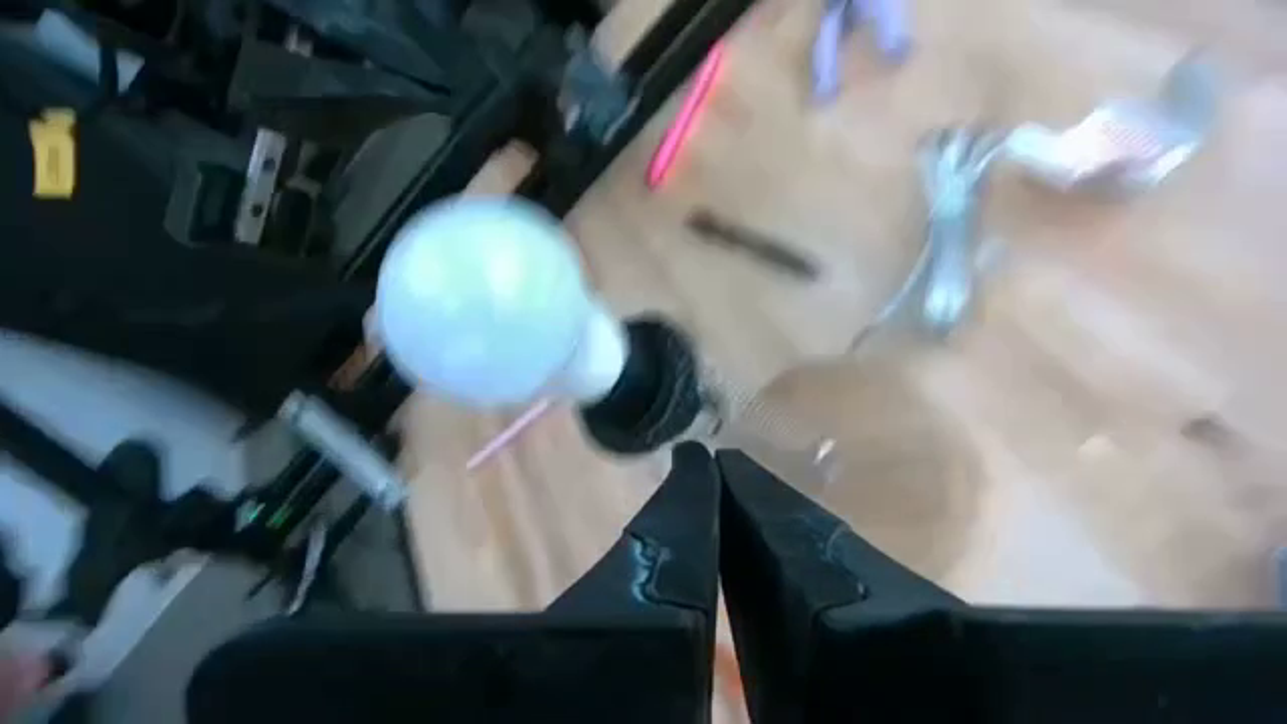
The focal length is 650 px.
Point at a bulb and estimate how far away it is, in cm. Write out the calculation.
Location: (497, 330)
Edges: (377, 301), (600, 301)
Apparent span = 600 - 377 = 223 px
Real span ≈ 6.0 cm
Depth = focal length * real span / apparent span = 650 * 6.0 / 223 = 17.5 cm
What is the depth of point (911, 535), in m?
0.32
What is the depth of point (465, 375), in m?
0.17
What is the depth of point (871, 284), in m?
0.40
